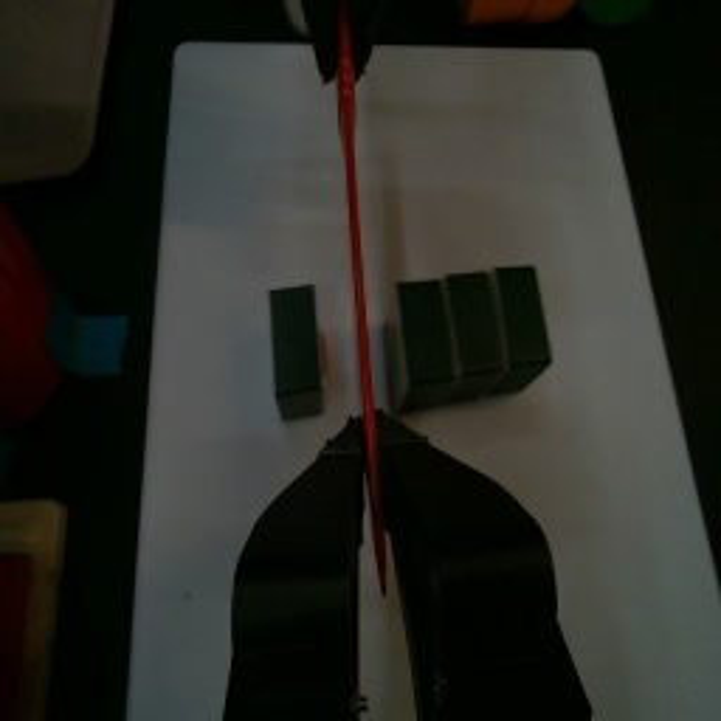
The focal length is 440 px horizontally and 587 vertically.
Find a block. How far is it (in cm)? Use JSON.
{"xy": [297, 347], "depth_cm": 17.8}
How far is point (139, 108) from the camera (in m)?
0.241
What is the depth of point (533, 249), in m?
0.235
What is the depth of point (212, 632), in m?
0.182
